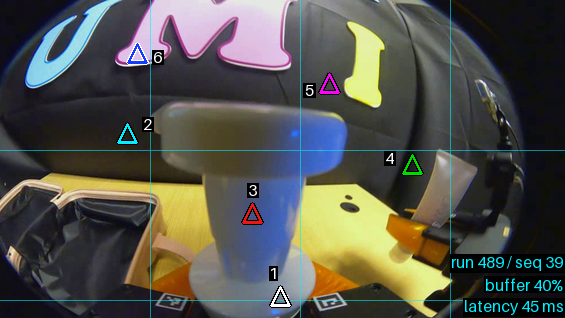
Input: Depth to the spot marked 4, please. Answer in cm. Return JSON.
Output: {"answer_cm": 60.2}
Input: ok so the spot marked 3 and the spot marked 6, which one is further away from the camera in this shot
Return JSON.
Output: {"answer": "spot marked 6"}
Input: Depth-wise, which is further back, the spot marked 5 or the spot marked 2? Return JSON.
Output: {"answer": "spot marked 5"}
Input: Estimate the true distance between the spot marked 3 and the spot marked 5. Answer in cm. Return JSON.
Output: {"answer_cm": 42.5}
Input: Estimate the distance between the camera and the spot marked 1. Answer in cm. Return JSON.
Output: {"answer_cm": 6.8}
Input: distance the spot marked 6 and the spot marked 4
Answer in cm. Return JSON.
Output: {"answer_cm": 91.6}
